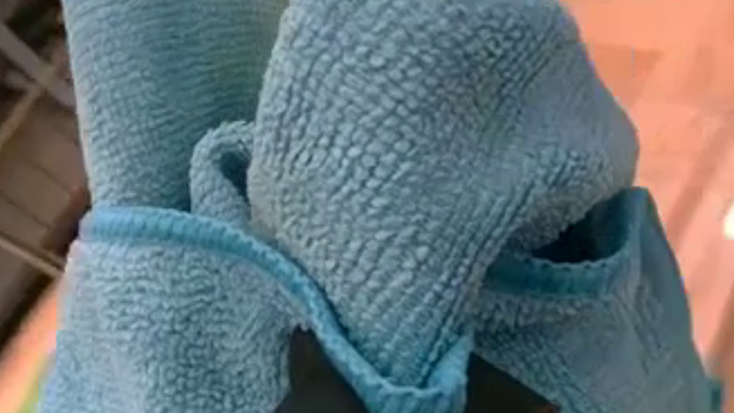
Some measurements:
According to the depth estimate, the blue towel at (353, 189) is 92 mm from the camera.
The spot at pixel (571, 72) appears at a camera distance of 107 mm.
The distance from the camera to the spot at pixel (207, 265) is 98 mm.
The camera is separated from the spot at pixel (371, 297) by 90 mm.
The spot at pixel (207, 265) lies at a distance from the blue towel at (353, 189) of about 23 mm.
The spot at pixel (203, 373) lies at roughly 98 mm from the camera.
